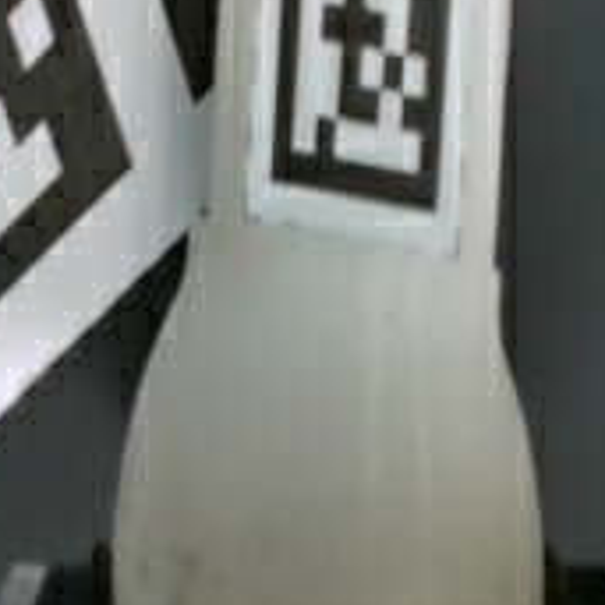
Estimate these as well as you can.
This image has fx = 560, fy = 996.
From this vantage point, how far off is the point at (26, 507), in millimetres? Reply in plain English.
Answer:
Around 112 mm.
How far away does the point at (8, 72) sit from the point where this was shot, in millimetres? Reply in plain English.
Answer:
I'd estimate 103 mm.
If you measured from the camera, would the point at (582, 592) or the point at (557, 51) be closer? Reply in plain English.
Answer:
The point at (582, 592), I think.
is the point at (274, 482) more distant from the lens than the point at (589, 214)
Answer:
No
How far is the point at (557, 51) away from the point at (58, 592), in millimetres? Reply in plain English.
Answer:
My estimate is 101 mm.
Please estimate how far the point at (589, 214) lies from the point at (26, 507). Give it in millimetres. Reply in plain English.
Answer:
It comes to 117 mm.
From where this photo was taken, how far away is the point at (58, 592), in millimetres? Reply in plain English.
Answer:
Roughly 75 mm from the viewpoint.
